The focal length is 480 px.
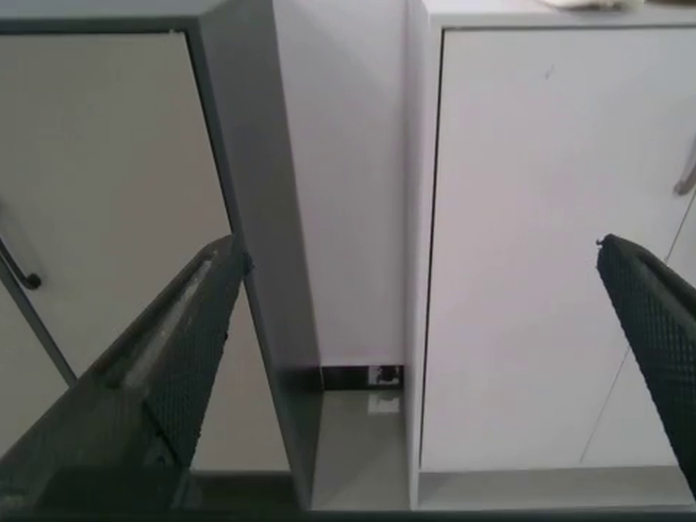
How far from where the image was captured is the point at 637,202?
0.489 meters

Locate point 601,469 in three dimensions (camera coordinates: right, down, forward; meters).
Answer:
(0.510, 0.421, 0.908)

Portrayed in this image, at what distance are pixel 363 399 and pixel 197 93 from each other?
0.850 metres

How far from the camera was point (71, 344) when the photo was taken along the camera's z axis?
643mm

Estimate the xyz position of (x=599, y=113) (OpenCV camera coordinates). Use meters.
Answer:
(0.239, -0.140, 0.433)

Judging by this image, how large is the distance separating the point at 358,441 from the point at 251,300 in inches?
23.37

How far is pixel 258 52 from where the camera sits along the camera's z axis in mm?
594

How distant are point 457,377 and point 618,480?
521mm

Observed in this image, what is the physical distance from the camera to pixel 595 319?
596 millimetres

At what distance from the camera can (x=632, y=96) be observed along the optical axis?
0.424m

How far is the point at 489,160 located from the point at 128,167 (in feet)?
1.160

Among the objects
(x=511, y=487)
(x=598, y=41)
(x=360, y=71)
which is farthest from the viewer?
(x=511, y=487)

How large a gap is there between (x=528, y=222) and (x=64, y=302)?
0.552 m

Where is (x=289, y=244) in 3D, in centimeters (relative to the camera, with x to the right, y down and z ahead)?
(-9.2, -2.6, 76.6)

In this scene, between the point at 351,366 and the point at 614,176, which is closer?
the point at 614,176

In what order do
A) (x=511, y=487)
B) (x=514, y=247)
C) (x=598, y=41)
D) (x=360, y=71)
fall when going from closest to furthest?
1. (x=598, y=41)
2. (x=514, y=247)
3. (x=360, y=71)
4. (x=511, y=487)

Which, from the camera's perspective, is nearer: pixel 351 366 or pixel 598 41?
pixel 598 41

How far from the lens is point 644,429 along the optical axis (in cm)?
75.3

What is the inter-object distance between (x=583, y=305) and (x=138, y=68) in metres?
0.550

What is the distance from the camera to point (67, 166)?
19.02 inches

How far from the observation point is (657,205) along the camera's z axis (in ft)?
1.611

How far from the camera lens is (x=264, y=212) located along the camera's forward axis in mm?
607

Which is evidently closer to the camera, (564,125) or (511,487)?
(564,125)
